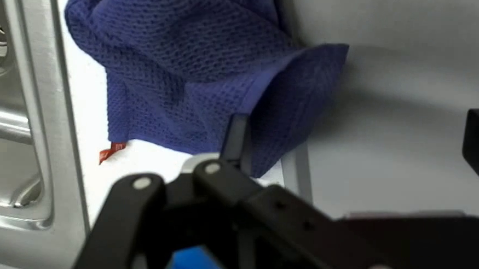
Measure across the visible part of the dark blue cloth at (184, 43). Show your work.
Actual span ≈ 18.4 cm
Opposite edges: (65, 15), (337, 80)
Apparent span = √((337 − 65)² + (80 − 15)²) = 280 px
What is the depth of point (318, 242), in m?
0.078
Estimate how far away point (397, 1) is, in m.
0.262
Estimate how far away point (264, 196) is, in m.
0.094
